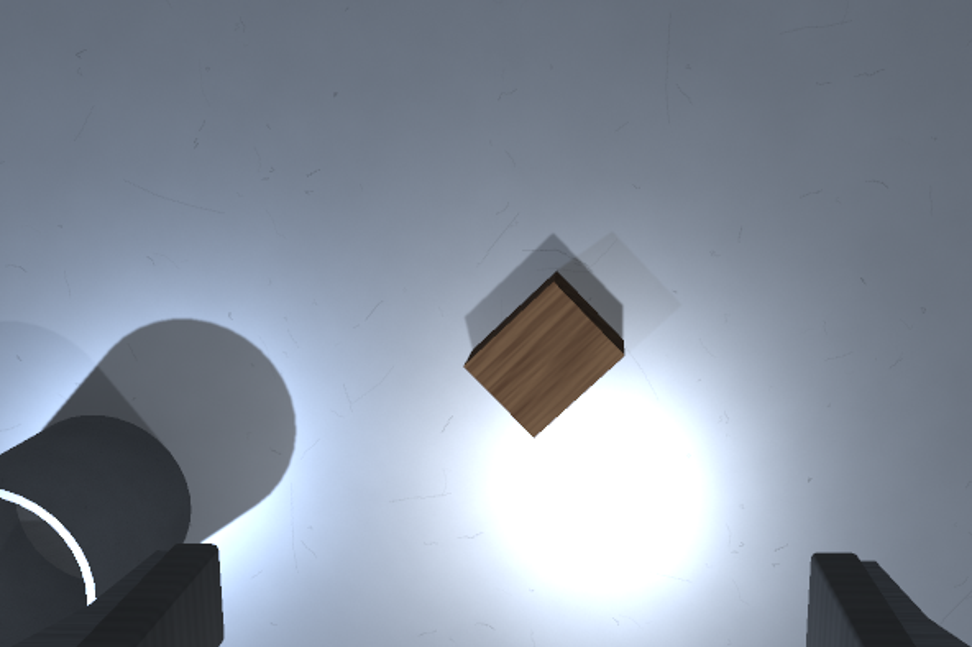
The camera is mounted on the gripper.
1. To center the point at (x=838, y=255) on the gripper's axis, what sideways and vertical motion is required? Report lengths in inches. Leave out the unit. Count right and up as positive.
(+4.3, +1.0)
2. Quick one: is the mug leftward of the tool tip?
yes
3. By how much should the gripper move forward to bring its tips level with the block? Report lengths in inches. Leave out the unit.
7.9
